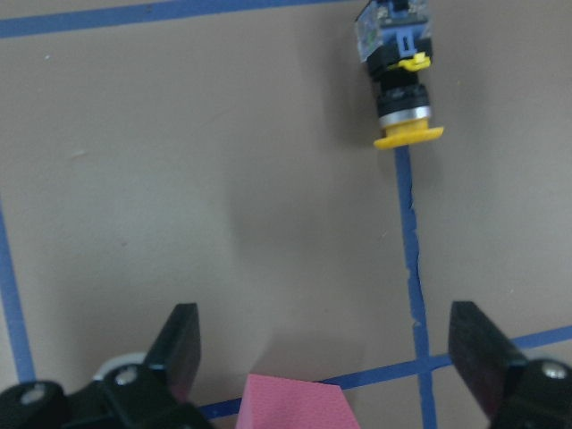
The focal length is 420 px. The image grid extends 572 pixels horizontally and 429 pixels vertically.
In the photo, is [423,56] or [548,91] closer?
[423,56]

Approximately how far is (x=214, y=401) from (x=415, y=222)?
6.63 inches

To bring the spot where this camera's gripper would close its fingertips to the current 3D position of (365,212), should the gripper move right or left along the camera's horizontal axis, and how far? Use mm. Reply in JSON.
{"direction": "right", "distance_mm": 33}

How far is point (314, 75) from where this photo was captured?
0.25m

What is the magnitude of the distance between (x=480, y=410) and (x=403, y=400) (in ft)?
0.18

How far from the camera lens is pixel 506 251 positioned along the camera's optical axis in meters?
0.28

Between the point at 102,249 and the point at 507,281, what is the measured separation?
0.26 metres

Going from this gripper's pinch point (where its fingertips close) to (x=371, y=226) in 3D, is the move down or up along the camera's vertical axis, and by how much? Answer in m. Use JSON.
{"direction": "up", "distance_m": 0.030}

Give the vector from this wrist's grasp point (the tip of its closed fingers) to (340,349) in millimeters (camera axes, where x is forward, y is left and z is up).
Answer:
(107, -19, -48)

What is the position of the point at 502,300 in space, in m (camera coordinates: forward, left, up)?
(0.279, -0.140, -0.058)

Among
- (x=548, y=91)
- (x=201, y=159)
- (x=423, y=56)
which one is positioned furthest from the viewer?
(x=548, y=91)

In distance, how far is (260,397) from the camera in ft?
0.77

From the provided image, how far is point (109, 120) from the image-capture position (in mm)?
237

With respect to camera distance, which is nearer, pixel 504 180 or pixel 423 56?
pixel 423 56

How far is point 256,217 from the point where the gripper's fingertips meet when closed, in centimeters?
10.6

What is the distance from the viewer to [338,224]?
260 mm

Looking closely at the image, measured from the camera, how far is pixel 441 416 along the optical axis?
0.919ft

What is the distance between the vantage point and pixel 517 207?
0.902ft

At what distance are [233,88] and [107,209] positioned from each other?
0.332ft

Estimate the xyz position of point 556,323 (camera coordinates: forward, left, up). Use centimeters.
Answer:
(28.6, -18.1, -7.6)

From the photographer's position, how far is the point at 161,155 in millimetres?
242

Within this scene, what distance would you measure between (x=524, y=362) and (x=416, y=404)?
192 millimetres

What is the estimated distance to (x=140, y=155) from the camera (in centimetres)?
24.1

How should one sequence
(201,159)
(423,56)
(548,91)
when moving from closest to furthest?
1. (423,56)
2. (201,159)
3. (548,91)

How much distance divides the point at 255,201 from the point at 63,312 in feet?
0.42

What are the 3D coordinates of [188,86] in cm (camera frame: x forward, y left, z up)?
(24.1, 6.0, 7.3)

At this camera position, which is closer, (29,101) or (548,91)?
(29,101)
